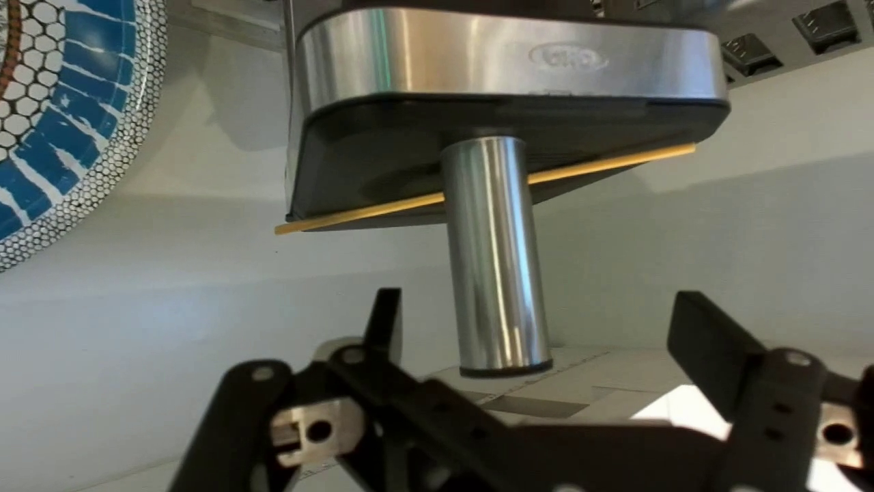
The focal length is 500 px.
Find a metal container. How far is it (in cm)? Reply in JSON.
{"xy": [491, 247], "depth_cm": 16.8}
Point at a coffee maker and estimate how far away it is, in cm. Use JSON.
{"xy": [470, 61], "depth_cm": 15.5}
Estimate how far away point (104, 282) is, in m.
0.445
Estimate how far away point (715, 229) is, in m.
0.669
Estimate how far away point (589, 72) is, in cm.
16.9
